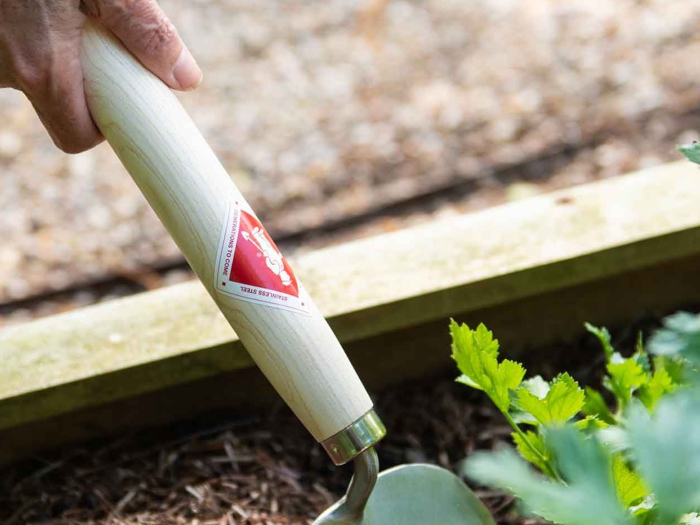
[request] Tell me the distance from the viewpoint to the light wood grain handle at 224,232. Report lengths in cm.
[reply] 53.6 cm
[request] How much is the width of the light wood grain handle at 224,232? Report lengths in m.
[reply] 0.027 m
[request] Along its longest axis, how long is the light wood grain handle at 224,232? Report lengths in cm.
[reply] 17.2 cm
